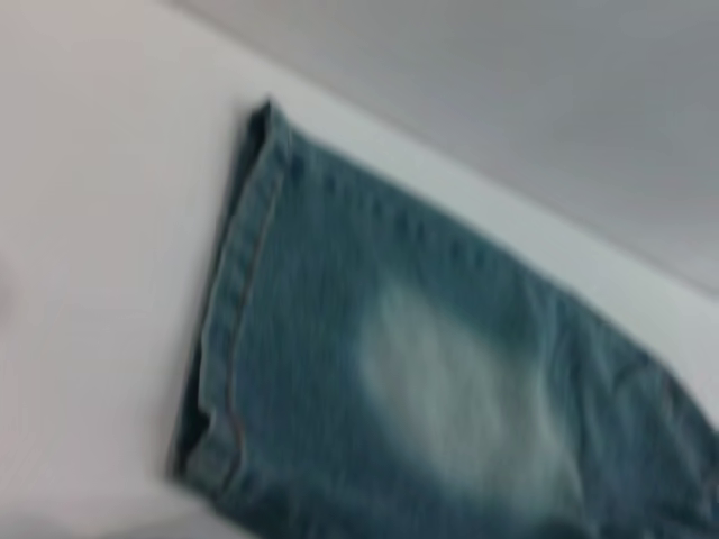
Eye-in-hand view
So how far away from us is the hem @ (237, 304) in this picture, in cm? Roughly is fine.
It's 28 cm away.
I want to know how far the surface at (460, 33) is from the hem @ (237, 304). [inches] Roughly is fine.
My estimate is 8 in.
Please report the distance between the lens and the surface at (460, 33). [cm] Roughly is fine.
Depth: 36 cm.
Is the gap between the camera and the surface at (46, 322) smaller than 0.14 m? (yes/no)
No.
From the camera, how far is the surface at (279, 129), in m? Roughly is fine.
Roughly 0.34 m.
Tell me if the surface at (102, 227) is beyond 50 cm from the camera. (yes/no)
No.
